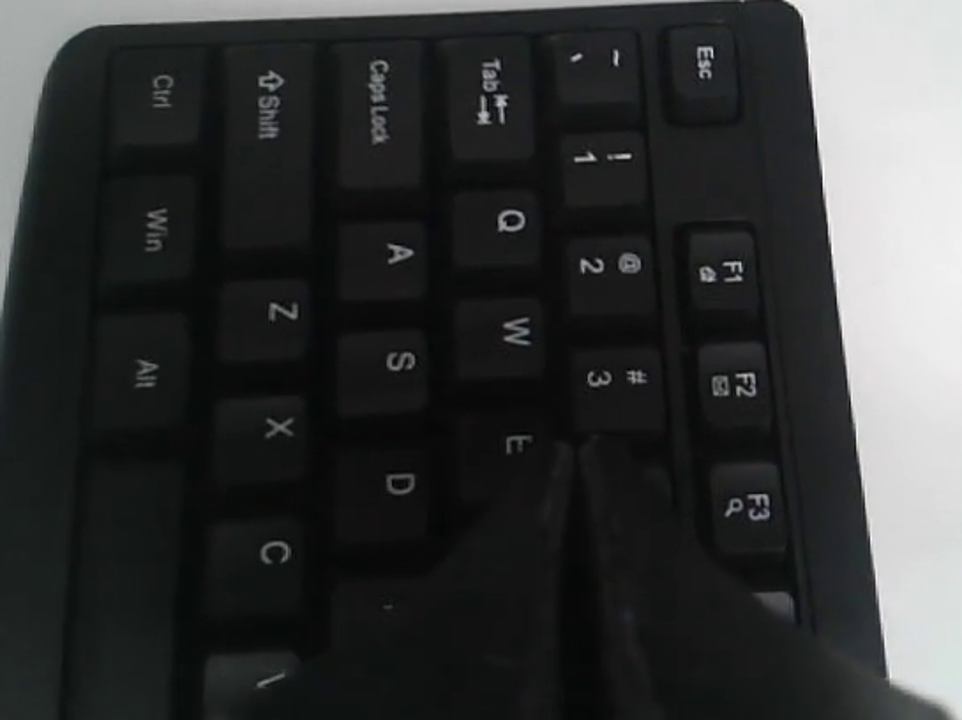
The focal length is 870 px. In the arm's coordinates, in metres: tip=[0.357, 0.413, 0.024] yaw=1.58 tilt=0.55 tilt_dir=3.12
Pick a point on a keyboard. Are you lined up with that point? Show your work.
Keyboard: pixel (339, 263)
Where the gripper would land: (568, 539)
Error right in the image ~ -0.039 m
Error up in the image ~ 0.043 m
Image right, in the arm's axes = (cos(yaw), sin(yaw)) = (cos(1.58), sin(1.58)) = (-0.009, 1.000)
Image up, in the arm's axes = (-sin(yaw), cos(yaw)) = (-1.000, -0.009)
Move = error right * image right + error up * image up = -0.039 * (-0.009, 1.000) + 0.043 * (-1.000, -0.009) = (-0.043, -0.039) m
Target = tip + move = (0.357, 0.413) + (-0.043, -0.039) = (0.314, 0.374) m
Length of the move = sqrt((-0.043)**2 + (-0.039)**2) = 0.058 m
Lined up (within 0.02 m)? 0.058 >= 0.02, so no
